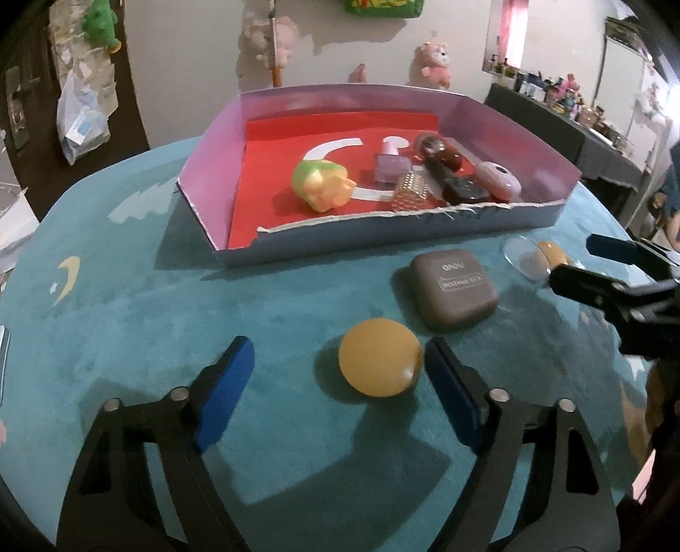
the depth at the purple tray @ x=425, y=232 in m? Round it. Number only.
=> 0.16
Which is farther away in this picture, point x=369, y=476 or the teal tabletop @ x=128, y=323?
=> teal tabletop @ x=128, y=323
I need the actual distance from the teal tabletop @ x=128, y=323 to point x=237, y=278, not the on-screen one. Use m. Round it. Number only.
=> 0.09
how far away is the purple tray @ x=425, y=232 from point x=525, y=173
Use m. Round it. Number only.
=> 0.19
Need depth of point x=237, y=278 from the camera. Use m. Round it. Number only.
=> 0.16
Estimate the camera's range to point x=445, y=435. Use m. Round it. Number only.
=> 0.10
